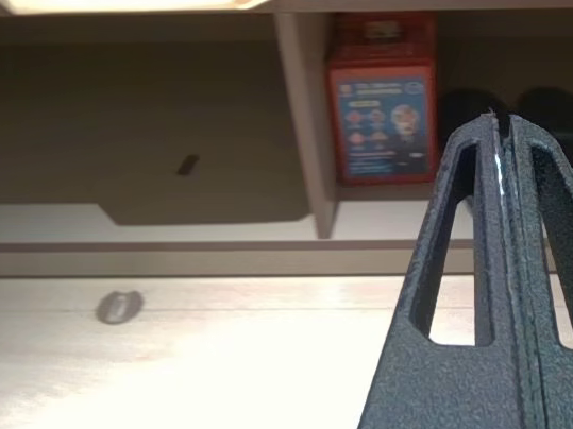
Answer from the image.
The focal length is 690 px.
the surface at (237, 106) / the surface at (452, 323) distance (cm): 51.5
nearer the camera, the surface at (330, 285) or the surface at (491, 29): surface at (330, 285)
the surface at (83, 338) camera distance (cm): 97.7
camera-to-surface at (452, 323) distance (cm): 85.5
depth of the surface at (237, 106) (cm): 115.2
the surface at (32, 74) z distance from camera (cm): 130.2
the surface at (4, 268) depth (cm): 106.0
